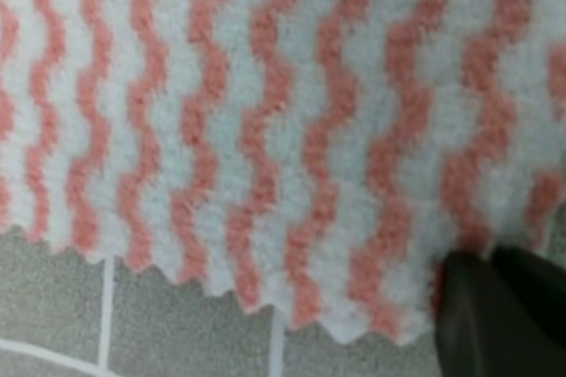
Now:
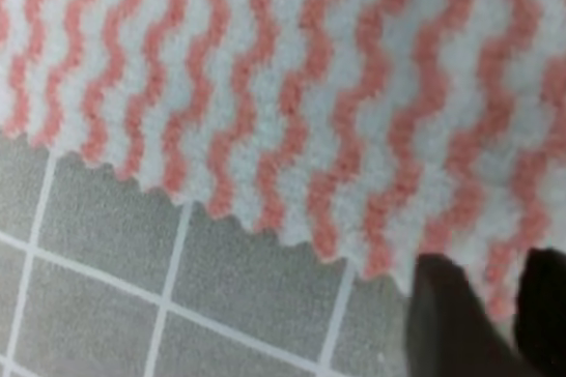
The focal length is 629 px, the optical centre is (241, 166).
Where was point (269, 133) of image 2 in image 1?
[175, 168]
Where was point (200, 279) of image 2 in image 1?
[131, 341]
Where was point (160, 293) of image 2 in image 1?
[95, 362]
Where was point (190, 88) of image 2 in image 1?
[86, 129]
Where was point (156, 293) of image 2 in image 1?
[91, 363]
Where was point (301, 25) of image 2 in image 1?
[190, 39]
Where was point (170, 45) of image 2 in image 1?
[56, 83]
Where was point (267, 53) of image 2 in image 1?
[160, 77]
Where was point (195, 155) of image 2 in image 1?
[103, 204]
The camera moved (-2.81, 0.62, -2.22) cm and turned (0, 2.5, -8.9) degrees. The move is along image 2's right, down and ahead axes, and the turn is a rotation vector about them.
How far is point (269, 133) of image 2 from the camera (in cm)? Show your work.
In image 1: (175, 168)
Lens distortion: small
Without the rotation = (175, 168) rotated by (0, -2.5, 8.9) degrees = (148, 156)
Shift in x = 148 - 269 = -121 px
Pixels from centre = 148 - 241 = -93 px
Depth = (focal length * move right - pixels from centre * move ahead) / shift = (629 * (-2.81) - (-93) * (-2.22)) / (-121) = (-1767.49 - 206.46) / (-121) = -1973.95 / (-121) = 16.3 cm
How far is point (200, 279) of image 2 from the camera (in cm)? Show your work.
In image 1: (131, 341)
Lens distortion: small
Without the rotation = (131, 341) rotated by (0, -2.5, 8.9) degrees = (76, 321)
Shift in x = 76 - 200 = -124 px
Pixels from centre = 76 - 241 = -165 px
Depth = (focal length * move right - pixels from centre * move ahead) / shift = (629 * (-2.81) - (-165) * (-2.22)) / (-124) = (-1767.49 - 366.3) / (-124) = -2133.79 / (-124) = 17.2 cm
